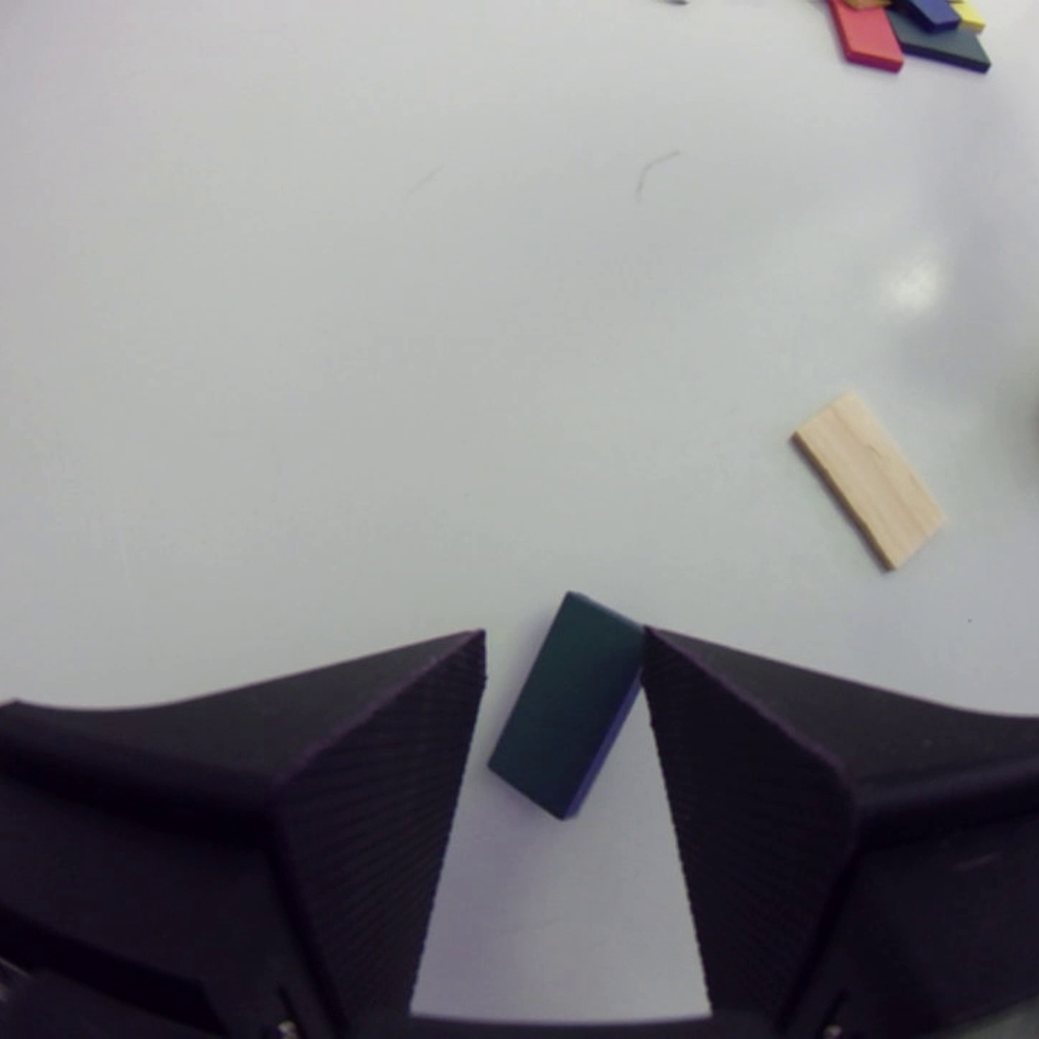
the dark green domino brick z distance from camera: 12.9cm
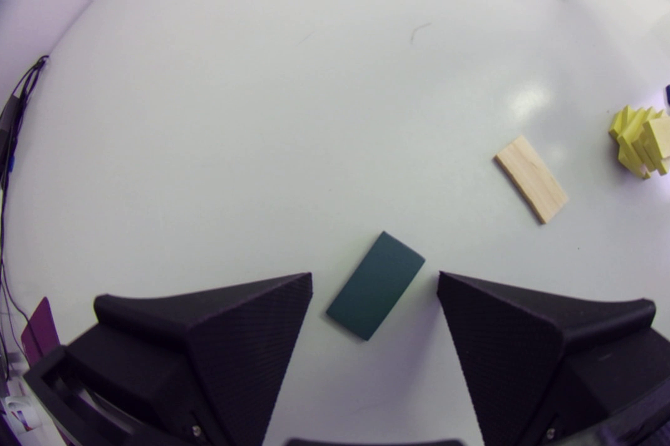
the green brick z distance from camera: 11.2cm
